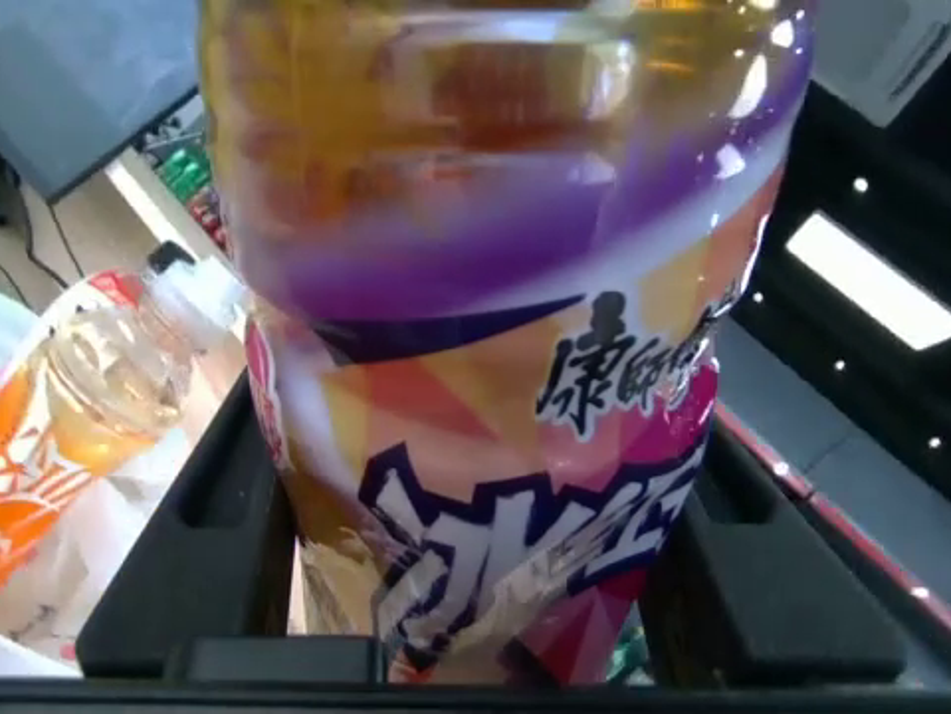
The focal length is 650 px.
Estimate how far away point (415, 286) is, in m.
0.060
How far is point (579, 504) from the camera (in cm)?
7.2
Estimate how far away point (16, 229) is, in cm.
79.7
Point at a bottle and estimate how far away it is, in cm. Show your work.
Pixel: (84, 407)
Edges: (6, 377), (101, 475)
Apparent size = √((101 − 6)² + (475 − 377)²) = 136 px
Actual size ≈ 6.0 cm
Distance from the camera = focal length × actual size / apparent size = 650 × 6.0 / 136 = 28.7 cm
